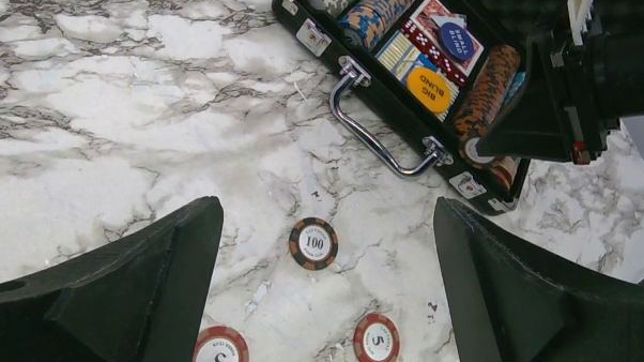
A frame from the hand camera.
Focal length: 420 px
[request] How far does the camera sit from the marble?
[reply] Roughly 303mm.
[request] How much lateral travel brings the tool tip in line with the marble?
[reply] 129mm to the left.
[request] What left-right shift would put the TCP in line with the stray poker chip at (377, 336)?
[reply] 30mm to the right.
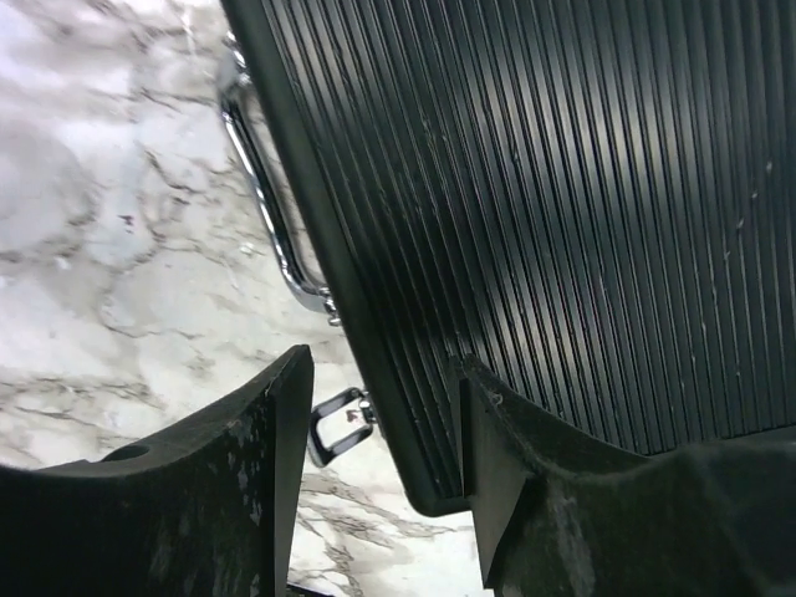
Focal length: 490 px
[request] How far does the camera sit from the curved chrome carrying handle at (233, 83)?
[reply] Roughly 212mm.
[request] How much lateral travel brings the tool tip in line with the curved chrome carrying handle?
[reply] 67mm to the left.
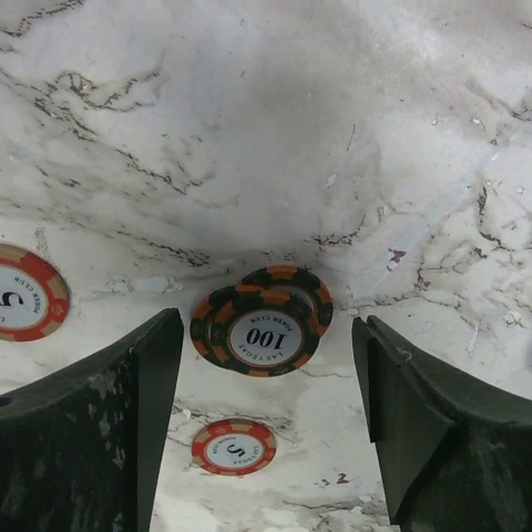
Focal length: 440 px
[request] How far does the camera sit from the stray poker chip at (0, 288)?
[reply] Roughly 148mm.
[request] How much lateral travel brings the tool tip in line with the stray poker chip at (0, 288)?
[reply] 92mm to the left.
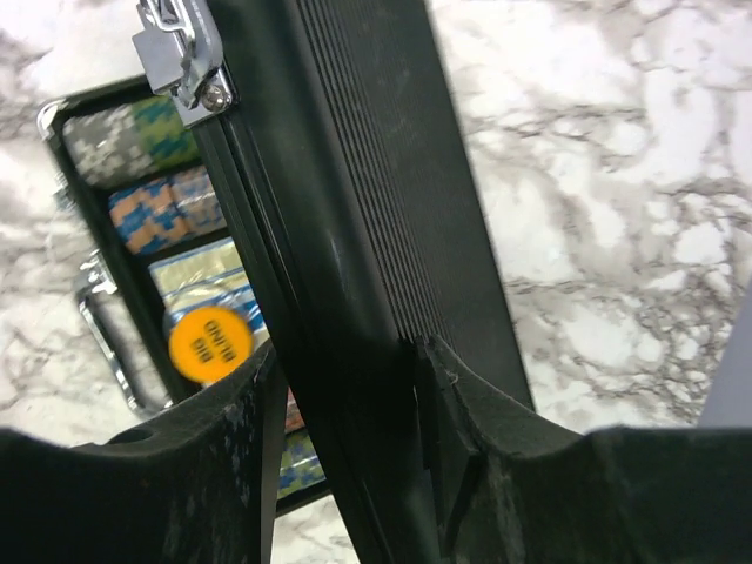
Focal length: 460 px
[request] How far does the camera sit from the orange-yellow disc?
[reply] Roughly 289mm.
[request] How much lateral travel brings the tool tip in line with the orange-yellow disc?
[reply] 98mm to the left.
